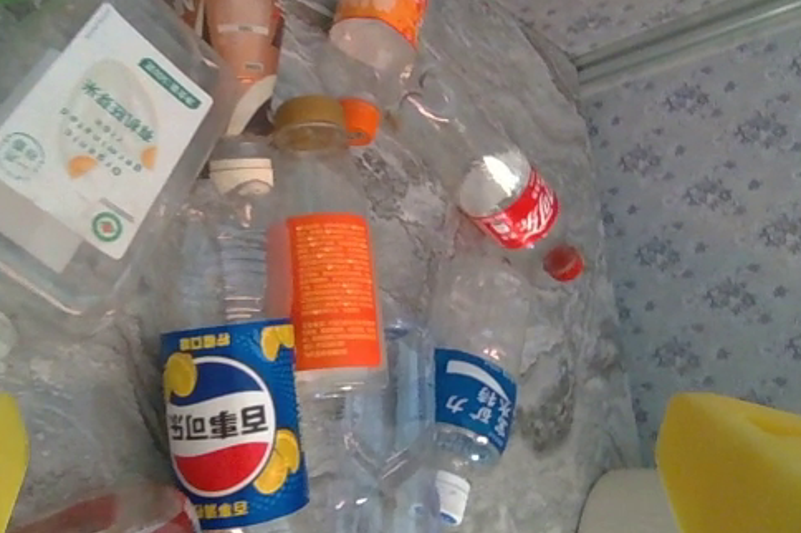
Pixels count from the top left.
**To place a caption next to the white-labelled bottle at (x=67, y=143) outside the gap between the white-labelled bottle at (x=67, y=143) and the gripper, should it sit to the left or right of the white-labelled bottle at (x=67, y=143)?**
left

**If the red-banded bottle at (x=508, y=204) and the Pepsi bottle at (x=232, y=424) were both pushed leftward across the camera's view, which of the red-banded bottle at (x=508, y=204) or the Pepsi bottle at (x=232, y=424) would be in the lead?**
the Pepsi bottle

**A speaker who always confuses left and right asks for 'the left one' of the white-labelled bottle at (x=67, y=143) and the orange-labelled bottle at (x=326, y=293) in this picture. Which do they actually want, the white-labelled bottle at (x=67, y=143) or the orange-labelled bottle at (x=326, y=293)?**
the orange-labelled bottle

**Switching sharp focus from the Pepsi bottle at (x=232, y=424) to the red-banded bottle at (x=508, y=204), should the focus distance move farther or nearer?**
farther

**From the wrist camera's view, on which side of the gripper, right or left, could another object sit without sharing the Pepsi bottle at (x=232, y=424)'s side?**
right

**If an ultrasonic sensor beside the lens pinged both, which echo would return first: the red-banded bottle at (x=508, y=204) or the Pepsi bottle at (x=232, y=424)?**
the Pepsi bottle

